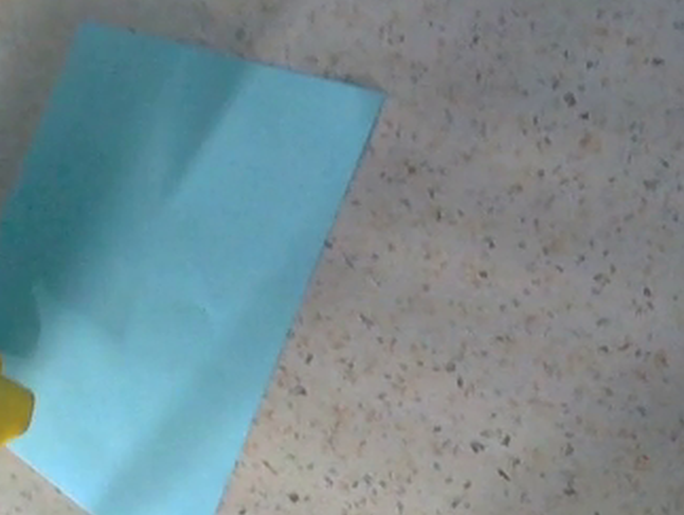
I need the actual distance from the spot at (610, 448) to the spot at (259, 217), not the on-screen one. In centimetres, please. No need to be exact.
16 centimetres or so.

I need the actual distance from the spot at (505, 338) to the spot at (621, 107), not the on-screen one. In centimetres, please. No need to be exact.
8 centimetres or so.

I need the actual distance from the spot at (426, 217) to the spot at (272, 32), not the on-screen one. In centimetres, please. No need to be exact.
11 centimetres or so.

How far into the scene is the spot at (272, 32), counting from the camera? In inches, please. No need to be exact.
Estimated at 14 inches.

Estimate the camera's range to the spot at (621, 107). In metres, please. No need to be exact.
Approximately 0.25 metres.

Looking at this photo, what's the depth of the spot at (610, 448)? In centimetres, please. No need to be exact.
Close to 23 centimetres.

